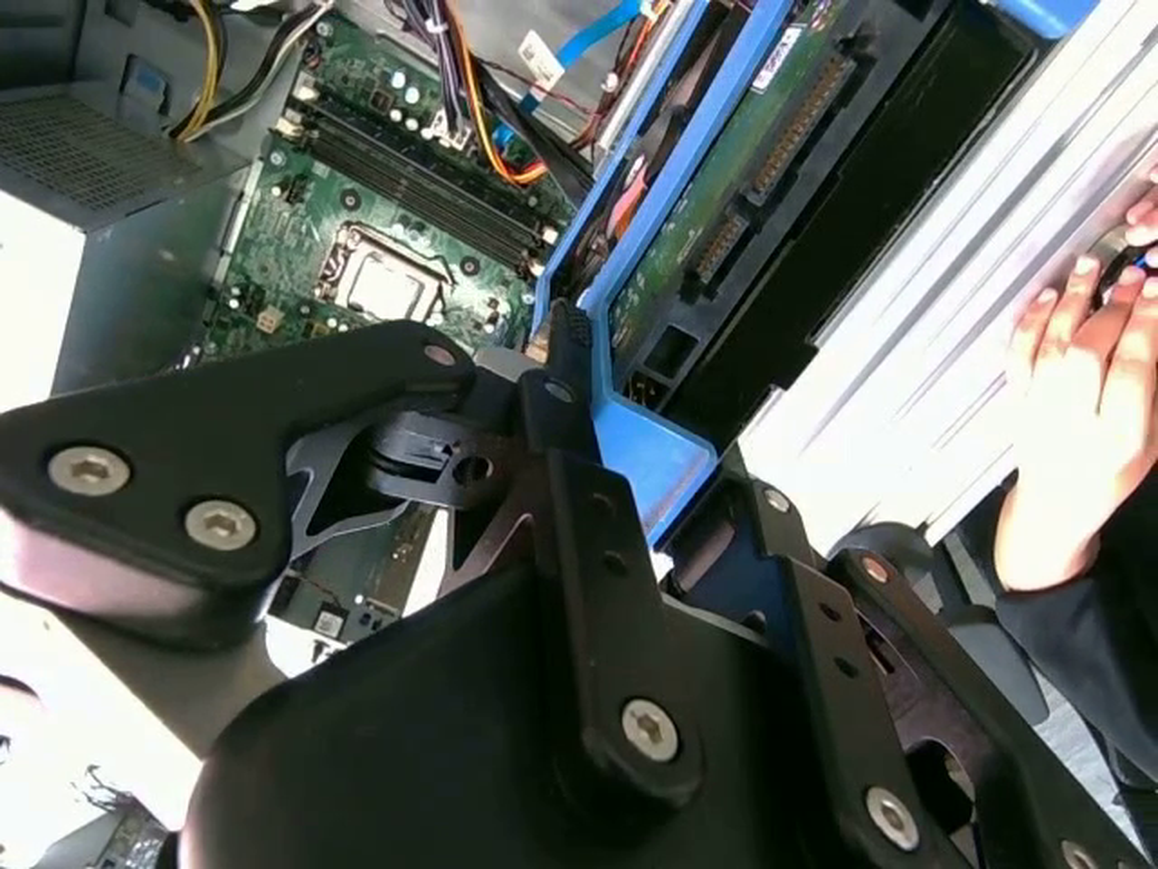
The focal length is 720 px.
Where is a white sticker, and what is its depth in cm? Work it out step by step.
Position in the image: (545, 67)
Edges: (524, 39), (554, 82)
Apparent size = √((554 - 524)² + (82 - 39)²) = 52 px
Real size ≈ 2.4 cm
Depth = focal length × real size / apparent size = 720 × 2.4 / 52 = 33.2 cm
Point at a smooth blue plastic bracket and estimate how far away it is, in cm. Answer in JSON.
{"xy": [664, 462], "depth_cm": 13.3}
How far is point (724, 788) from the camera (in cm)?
7.1
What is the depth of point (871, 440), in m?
0.488
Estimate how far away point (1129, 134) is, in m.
0.389
